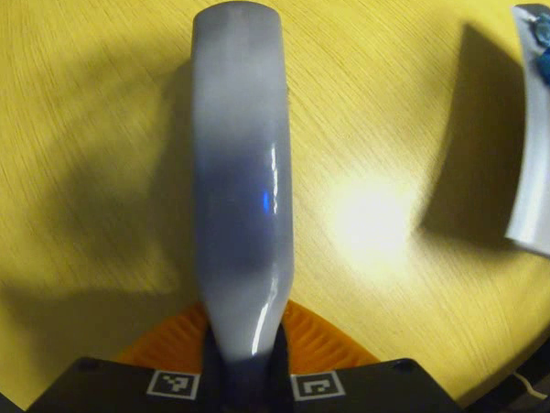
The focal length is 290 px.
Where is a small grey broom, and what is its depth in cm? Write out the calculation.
Pixel: (242, 171)
Edges: (195, 246), (293, 244)
Apparent span = √((293 - 195)² + (246 - 244)²) = 98 px
Physical span ≈ 3.3 cm
Distance from the camera = focal length · physical span / apparent span = 290 · 3.3 / 98 = 9.8 cm
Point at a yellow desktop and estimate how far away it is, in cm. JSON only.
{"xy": [47, 135], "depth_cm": 14.0}
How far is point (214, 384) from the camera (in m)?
0.064
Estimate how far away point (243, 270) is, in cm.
9.0
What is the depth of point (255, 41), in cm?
9.8
